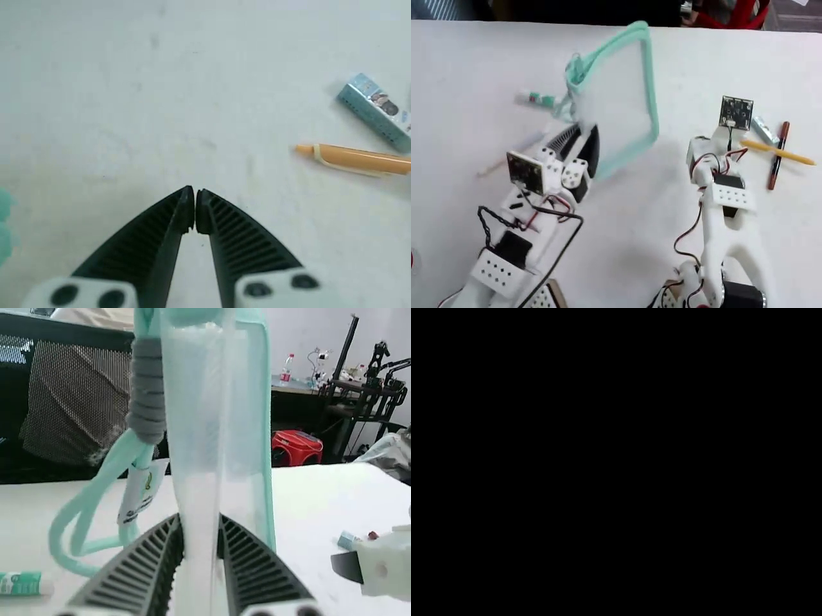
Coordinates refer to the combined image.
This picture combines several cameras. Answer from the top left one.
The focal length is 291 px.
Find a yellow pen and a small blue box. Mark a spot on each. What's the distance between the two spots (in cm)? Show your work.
Yellow pen: pixel (363, 161), depth ≈ 17.9 cm
Small blue box: pixel (376, 112), depth ≈ 18.6 cm
Offset across the image ≈ 3.3 cm
Depth offset = 18.6 - 17.9 = 0.7 cm
Total distance = √(offset across the image² + depth offset²) = √(3.3² + 0.7²) = 3.4 cm
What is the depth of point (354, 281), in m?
0.167
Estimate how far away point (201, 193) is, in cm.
13.0
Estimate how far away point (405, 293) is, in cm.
16.3
